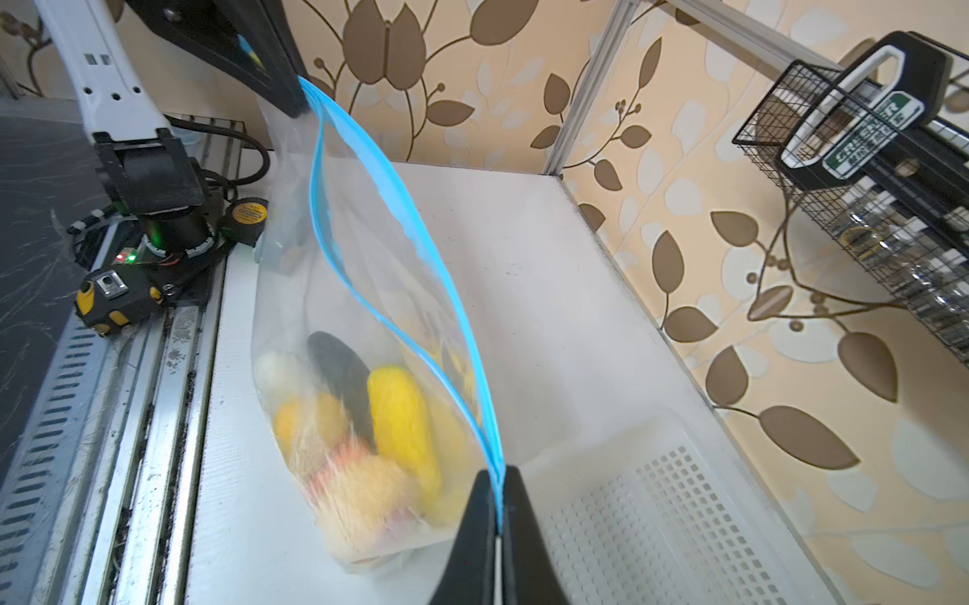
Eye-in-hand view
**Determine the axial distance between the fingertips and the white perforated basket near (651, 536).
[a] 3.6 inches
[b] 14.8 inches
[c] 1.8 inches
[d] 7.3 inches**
[d] 7.3 inches

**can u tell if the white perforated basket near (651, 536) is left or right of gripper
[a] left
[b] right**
[b] right

